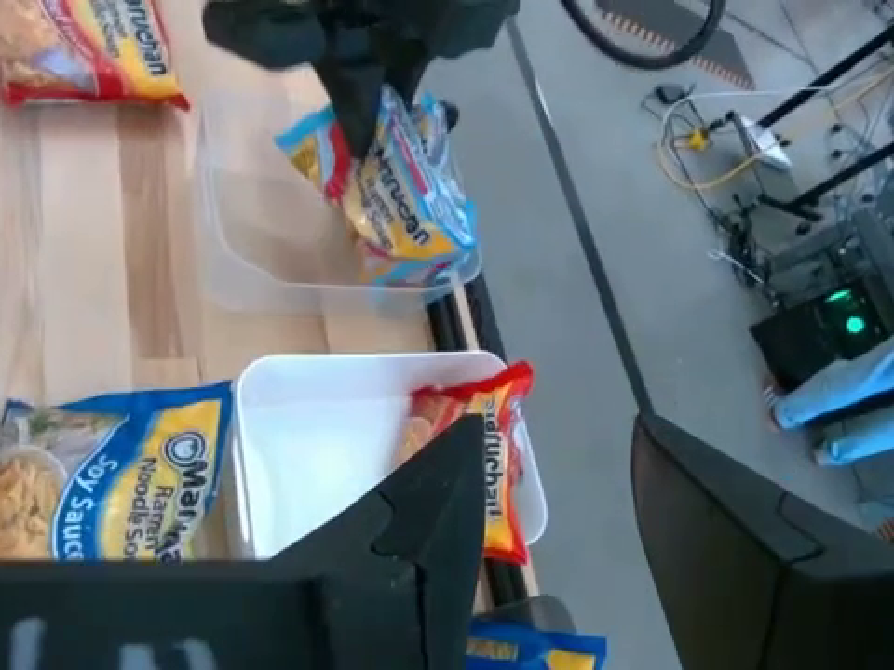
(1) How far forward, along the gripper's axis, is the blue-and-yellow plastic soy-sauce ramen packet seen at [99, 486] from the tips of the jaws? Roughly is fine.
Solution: 16 cm
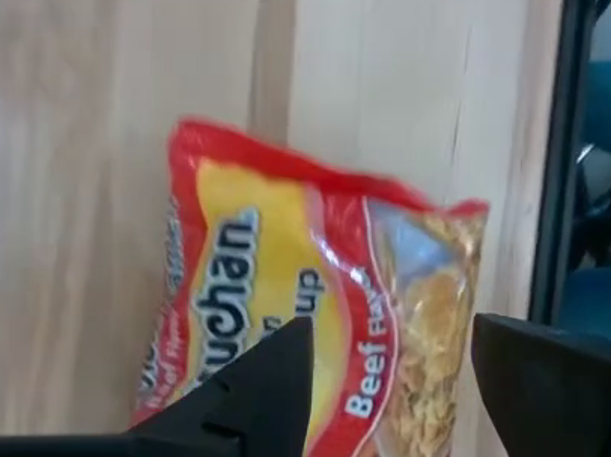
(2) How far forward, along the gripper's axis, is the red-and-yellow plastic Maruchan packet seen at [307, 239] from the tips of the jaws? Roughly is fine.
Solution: 5 cm
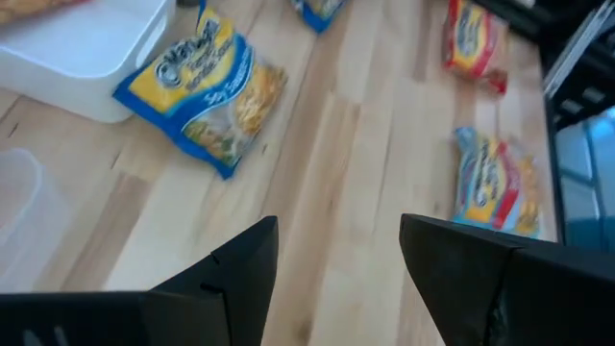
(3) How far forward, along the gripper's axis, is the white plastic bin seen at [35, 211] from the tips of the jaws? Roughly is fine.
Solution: 12 cm
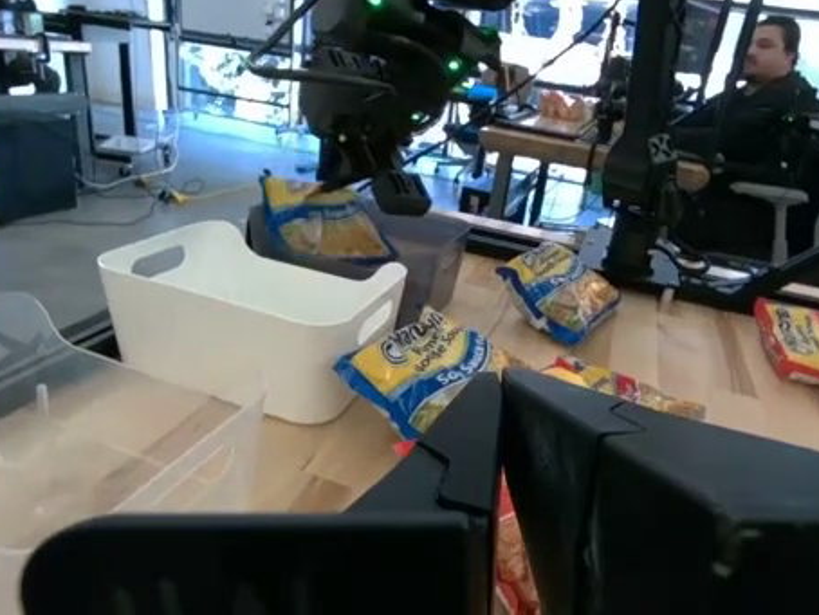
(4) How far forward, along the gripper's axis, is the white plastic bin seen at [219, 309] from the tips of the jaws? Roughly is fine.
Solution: 26 cm
